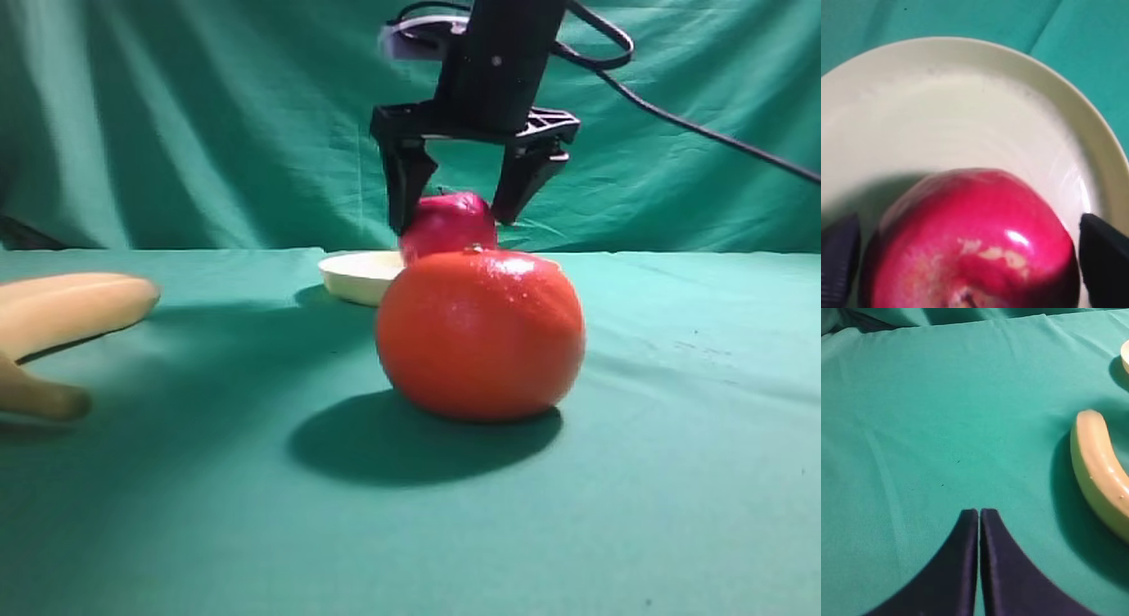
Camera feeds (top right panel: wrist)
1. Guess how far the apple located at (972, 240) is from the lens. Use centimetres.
8.7
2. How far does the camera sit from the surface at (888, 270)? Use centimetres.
8.7
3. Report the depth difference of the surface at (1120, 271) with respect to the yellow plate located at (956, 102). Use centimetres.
-8.8
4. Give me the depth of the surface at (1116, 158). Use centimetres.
16.6
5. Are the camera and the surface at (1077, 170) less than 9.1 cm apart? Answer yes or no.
No.
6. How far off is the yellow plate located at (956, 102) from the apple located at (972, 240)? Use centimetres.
10.5
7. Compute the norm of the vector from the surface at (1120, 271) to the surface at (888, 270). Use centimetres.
6.3
